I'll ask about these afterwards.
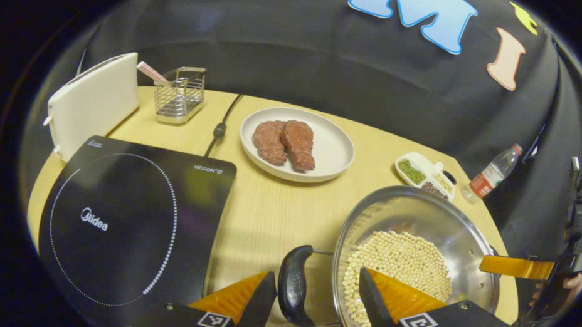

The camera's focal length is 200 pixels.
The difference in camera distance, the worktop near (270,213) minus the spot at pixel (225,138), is -102 mm.
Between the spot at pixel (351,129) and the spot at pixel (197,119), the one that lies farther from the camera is the spot at pixel (351,129).
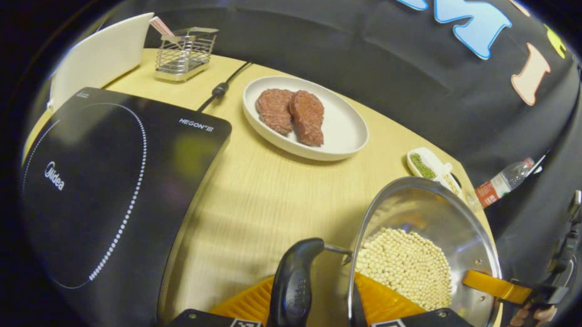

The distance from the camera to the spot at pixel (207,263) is 138 mm.
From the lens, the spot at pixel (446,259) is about 196 mm away.
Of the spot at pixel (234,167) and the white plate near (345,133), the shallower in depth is the spot at pixel (234,167).
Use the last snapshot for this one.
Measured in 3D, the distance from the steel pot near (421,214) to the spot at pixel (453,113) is 507 mm.
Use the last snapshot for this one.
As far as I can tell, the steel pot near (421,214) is 213 mm from the camera.
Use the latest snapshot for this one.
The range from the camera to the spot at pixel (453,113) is 468 mm.
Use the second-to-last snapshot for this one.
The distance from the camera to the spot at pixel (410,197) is 232 mm.
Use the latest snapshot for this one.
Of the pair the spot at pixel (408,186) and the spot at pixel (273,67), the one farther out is the spot at pixel (273,67).
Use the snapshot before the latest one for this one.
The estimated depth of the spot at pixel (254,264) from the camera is 194 mm.
